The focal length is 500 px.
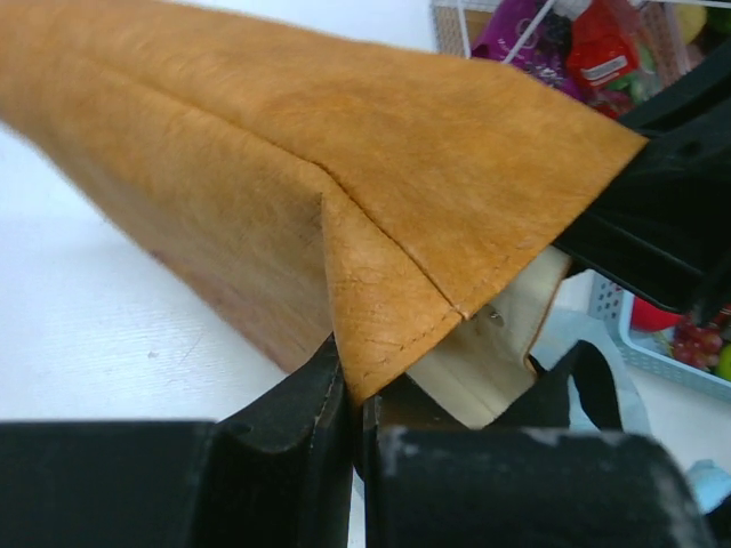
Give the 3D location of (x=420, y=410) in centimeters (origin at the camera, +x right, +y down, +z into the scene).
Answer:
(0.9, 2.3, 8.3)

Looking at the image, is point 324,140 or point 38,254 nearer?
point 324,140

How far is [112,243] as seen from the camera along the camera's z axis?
493mm

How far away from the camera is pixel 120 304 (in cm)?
48.2

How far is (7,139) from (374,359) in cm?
55.9

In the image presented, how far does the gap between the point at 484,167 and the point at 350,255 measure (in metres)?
0.047

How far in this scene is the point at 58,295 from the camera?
47.2 cm

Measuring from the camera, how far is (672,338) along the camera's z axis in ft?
1.935

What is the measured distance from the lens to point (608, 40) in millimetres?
522

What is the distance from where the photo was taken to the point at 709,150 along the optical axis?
122 millimetres

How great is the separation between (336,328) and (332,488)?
3.1 centimetres

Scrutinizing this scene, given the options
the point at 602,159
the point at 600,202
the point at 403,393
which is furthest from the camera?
the point at 600,202

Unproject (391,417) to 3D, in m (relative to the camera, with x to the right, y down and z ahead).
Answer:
(0.004, 0.023, 0.080)

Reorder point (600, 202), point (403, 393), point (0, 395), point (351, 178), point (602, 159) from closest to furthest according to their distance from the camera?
point (403, 393), point (351, 178), point (602, 159), point (600, 202), point (0, 395)

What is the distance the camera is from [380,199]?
0.113 meters

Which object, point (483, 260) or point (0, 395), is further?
point (0, 395)

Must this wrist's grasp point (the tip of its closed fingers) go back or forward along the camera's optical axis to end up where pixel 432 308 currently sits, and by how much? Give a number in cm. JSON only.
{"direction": "back", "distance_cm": 4.9}

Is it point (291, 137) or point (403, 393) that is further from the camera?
point (291, 137)

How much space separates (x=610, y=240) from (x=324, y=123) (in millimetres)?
112

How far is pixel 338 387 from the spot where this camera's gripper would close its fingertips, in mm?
52

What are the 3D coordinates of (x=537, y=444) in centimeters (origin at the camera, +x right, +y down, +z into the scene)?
(1.2, 1.1, 3.3)

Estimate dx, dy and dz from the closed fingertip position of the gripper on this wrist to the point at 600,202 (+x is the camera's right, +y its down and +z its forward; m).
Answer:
(0.081, -0.043, 0.016)

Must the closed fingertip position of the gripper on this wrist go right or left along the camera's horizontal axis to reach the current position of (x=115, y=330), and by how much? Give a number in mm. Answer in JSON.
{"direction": "left", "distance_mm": 237}

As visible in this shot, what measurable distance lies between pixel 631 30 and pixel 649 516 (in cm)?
64.5

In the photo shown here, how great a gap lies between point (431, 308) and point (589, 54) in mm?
553

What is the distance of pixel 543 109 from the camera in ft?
0.483

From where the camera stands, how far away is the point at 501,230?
11.5 cm
